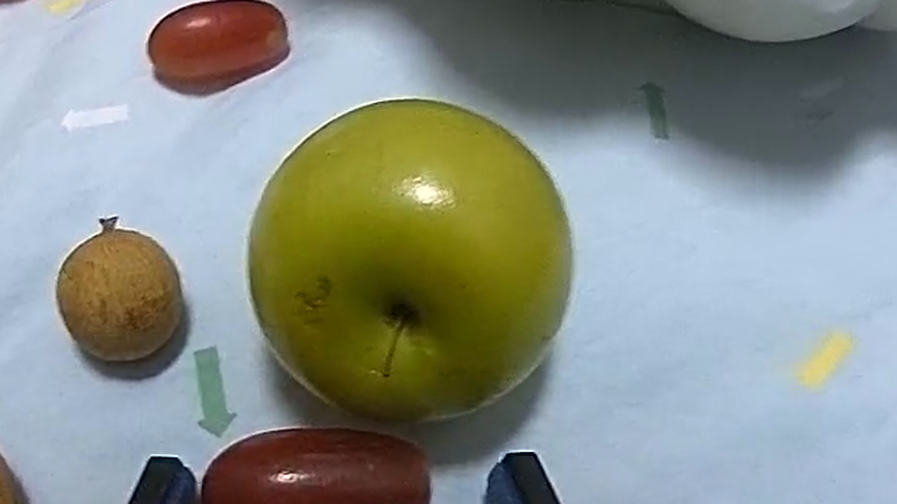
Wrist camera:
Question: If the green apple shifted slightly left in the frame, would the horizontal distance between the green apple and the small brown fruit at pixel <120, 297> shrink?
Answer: yes

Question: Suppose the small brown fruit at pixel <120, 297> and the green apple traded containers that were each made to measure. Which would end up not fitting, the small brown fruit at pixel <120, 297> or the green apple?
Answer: the green apple

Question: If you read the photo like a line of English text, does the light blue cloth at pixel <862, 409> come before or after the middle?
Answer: after

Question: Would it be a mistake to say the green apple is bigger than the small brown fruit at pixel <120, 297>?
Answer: no

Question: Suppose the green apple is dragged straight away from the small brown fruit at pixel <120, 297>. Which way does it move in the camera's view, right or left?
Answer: right

